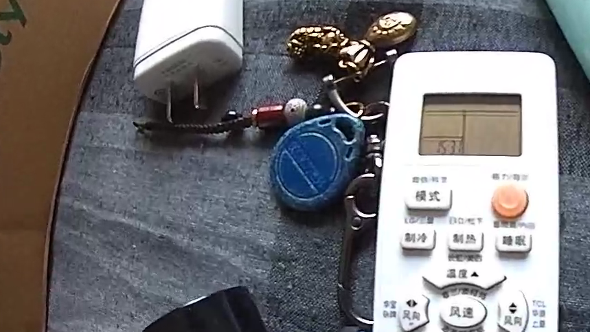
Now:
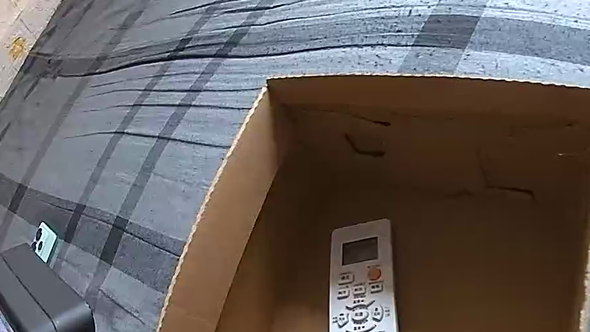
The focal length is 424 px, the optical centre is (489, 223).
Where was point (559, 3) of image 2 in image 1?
out of view
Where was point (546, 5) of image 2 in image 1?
out of view
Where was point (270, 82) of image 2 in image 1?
out of view
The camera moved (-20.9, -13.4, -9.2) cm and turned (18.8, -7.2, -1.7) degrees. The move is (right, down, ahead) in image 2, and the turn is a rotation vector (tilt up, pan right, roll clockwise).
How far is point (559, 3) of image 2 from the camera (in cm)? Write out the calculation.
Match in image 1: out of view, so can't triangulate
Depth by eye ≈ 40.7 cm
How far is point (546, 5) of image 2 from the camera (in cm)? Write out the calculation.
Match in image 1: out of view, so can't triangulate
Depth by eye ≈ 40.6 cm
